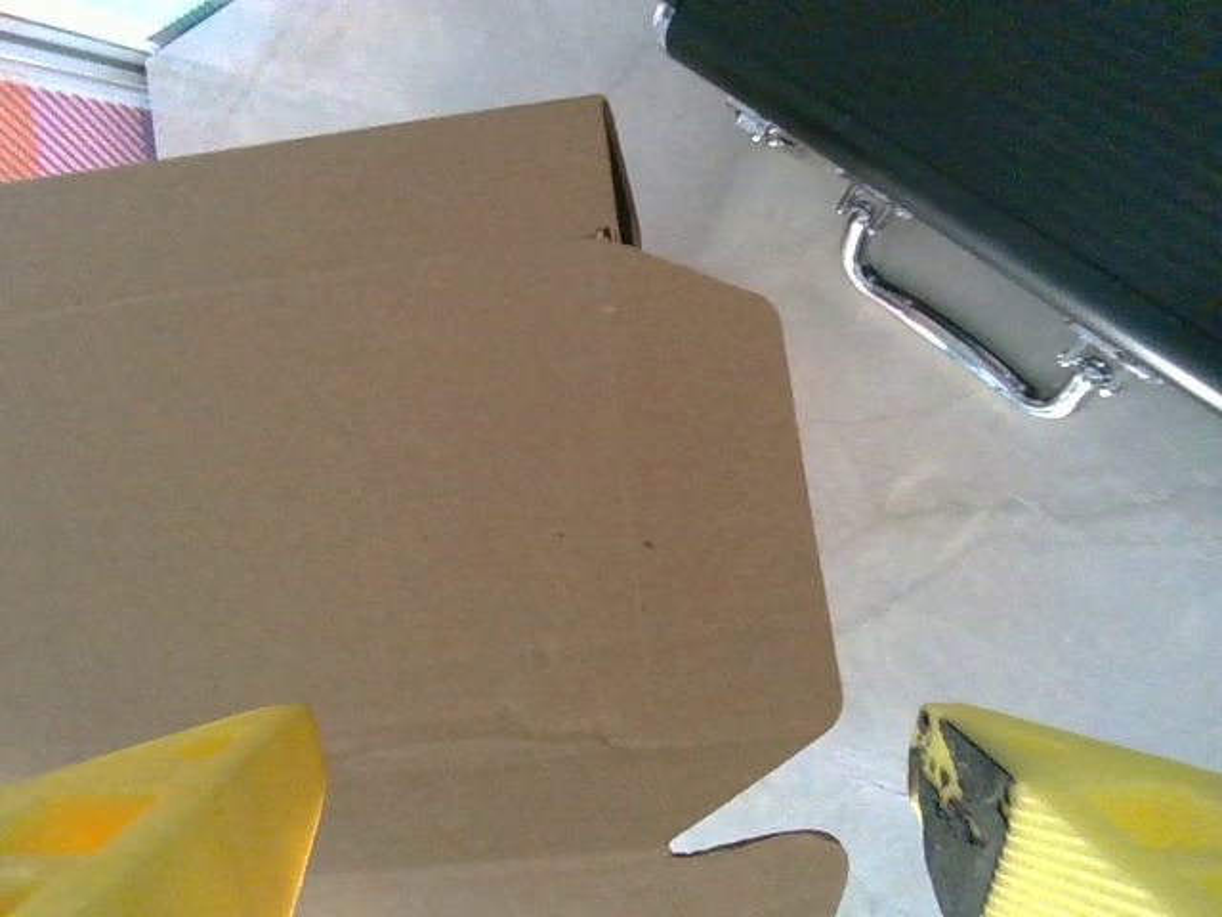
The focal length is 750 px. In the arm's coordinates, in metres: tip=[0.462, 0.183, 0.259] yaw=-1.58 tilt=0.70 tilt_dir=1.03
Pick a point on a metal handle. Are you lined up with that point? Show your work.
Metal handle: at (867, 209)
Spot straight below the gripper: (983, 485)
Gap right in the image ≈ -0.036 m
Gap up in the image ≈ 0.103 m
Image right, in the arm's axes = (cos(yaw), sin(yaw)) = (cos(-1.58), sin(-1.58)) = (-0.009, -1.000)
Image up, in the arm's axes = (-sin(yaw), cos(yaw)) = (1.000, -0.009)
Move = gap right × image right + gap up × image up = -0.036 × (-0.009, -1.000) + 0.103 × (1.000, -0.009) = (0.103, 0.035) m
Target = tip + move = (0.462, 0.183) + (0.103, 0.035) = (0.565, 0.218) m
Distance to move = √(0.103² + 0.035²) = 0.109 m
Lined up (within 0.02 m)? 0.109 ≥ 0.02, so no
